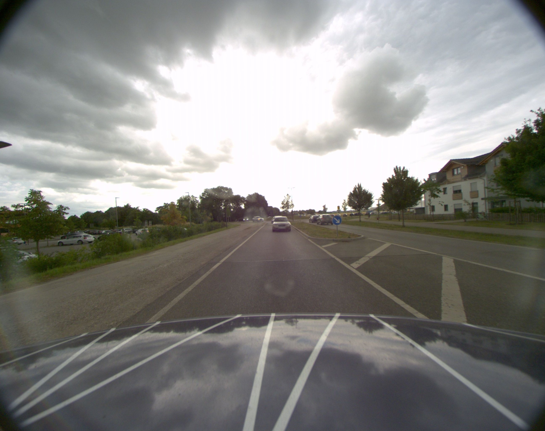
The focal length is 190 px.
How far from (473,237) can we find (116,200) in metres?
53.6

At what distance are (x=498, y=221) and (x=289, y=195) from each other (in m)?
52.2

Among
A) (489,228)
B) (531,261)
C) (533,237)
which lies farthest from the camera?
(489,228)

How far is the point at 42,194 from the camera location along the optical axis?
10.8 m

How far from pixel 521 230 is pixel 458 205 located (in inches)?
714

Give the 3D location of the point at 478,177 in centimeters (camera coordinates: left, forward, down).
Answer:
(-2849, 2661, -561)

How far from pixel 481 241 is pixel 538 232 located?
914 centimetres

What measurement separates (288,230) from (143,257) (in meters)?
11.8

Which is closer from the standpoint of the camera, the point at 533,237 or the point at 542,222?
the point at 533,237

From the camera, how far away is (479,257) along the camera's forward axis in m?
6.51

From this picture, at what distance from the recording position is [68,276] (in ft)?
22.3

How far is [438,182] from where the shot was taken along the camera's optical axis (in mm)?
33816

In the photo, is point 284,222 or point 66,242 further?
point 66,242

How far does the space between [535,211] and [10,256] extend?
37164 millimetres

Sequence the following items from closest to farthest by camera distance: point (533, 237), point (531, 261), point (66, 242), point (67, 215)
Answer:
point (531, 261) → point (67, 215) → point (533, 237) → point (66, 242)

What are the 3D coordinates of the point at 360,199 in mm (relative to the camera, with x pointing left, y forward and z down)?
(-14579, 32026, -3063)

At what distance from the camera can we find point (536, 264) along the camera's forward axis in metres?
5.60

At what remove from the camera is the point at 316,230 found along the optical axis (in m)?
17.9

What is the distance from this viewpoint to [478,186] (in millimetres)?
27127

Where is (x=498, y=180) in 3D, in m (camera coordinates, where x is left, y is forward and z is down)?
(-12.27, 10.46, -2.03)

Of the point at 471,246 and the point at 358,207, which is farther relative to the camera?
the point at 358,207

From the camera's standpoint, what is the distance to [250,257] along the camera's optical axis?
25.4 ft

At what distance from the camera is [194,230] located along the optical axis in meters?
23.6
